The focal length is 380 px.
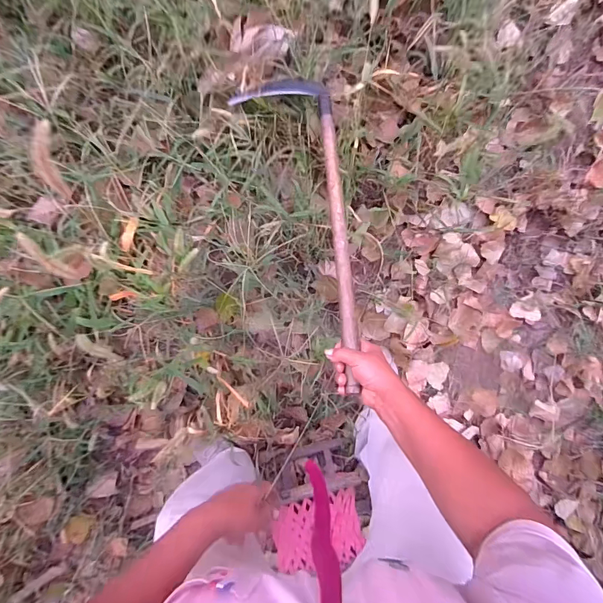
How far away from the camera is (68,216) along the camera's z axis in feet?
2.370

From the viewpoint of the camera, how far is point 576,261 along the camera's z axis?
3.354 ft

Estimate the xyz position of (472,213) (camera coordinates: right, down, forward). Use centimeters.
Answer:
(44.5, -23.0, 98.4)

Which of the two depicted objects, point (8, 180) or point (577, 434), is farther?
point (577, 434)

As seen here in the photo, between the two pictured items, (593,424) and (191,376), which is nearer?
(191,376)

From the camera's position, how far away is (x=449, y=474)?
1.346 feet

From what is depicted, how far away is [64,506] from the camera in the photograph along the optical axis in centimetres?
95.3

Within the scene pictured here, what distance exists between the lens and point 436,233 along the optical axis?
3.315 ft

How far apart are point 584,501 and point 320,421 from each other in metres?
0.769

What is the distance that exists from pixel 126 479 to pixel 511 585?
107.9 cm

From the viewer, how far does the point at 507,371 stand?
1049mm

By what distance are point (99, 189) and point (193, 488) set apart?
64.9 cm

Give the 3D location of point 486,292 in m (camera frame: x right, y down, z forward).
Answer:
(0.508, -0.024, 1.038)

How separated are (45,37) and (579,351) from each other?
150.9 centimetres

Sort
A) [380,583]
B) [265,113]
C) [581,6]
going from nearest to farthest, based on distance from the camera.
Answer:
[380,583]
[265,113]
[581,6]

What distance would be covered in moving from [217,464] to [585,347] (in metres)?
0.982

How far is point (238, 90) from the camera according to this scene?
2.454 feet

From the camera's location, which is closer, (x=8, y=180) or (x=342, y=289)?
(x=342, y=289)

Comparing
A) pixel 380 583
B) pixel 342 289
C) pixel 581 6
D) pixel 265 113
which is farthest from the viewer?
pixel 581 6

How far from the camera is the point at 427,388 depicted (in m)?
1.045

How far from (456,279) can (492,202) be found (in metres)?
0.220

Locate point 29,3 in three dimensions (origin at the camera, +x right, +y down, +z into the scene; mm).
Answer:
(-585, -641, 812)

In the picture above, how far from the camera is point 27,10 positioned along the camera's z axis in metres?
0.819
